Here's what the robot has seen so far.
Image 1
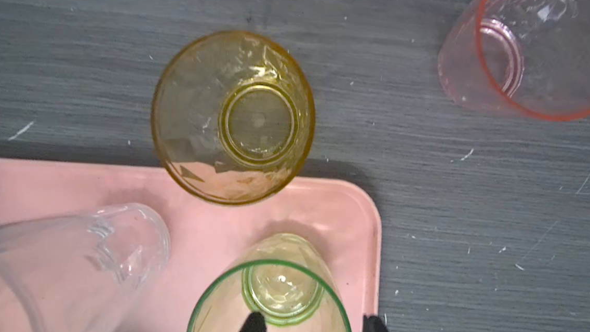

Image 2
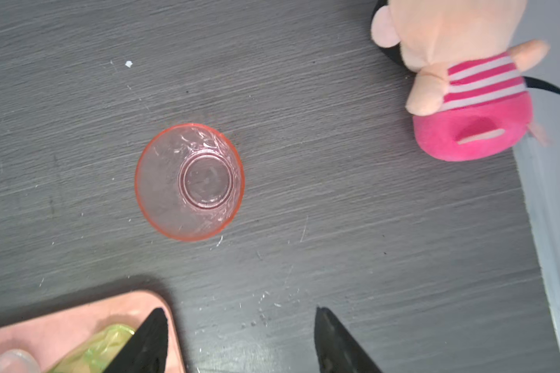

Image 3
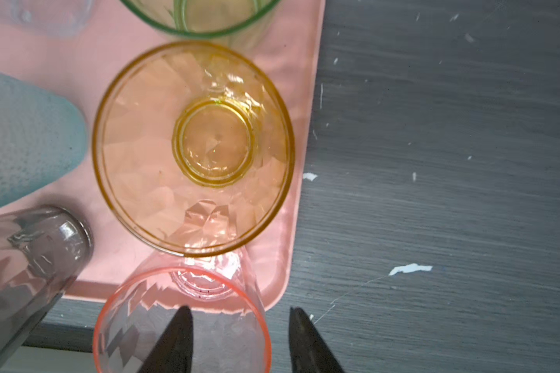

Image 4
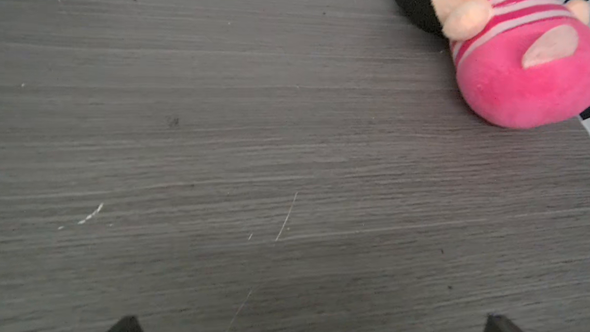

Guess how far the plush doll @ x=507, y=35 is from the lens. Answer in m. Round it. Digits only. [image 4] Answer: 0.22
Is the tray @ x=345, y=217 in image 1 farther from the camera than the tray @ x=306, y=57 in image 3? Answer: Yes
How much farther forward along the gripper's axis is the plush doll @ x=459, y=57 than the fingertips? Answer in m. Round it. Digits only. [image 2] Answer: 0.17
